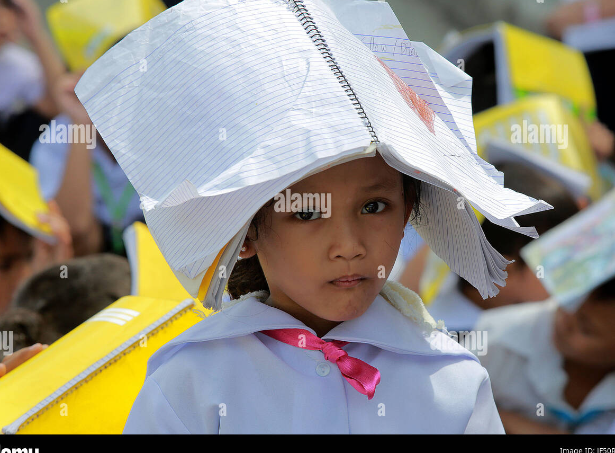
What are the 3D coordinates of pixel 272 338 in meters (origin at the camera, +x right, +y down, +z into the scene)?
(-0.05, 0.17, 1.18)

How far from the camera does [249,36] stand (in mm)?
1036

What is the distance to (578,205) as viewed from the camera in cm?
272

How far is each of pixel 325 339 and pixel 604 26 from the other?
10.4 feet

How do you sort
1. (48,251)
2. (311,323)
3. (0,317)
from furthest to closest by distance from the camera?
(48,251), (0,317), (311,323)

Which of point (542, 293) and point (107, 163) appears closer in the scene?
point (542, 293)

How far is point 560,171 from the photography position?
2.75 metres

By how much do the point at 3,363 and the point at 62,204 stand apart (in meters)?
1.75

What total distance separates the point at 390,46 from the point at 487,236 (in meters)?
1.56

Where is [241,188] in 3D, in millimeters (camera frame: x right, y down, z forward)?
(-79, -45, 941)

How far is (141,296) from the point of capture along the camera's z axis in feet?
5.24

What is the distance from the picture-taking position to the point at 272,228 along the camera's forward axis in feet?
3.72

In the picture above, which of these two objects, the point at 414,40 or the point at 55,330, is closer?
the point at 414,40

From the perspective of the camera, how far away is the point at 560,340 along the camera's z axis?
8.04 feet

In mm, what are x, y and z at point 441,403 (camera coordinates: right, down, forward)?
(194, 257, 1142)

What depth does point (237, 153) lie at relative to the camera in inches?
37.3

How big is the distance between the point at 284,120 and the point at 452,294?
1.85 m

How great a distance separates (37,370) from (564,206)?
6.16ft

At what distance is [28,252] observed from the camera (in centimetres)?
271

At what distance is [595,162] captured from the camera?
3297 mm

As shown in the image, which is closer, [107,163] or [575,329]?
[575,329]

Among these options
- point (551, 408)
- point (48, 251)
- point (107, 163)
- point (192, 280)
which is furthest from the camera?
point (107, 163)

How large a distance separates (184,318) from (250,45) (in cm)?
64
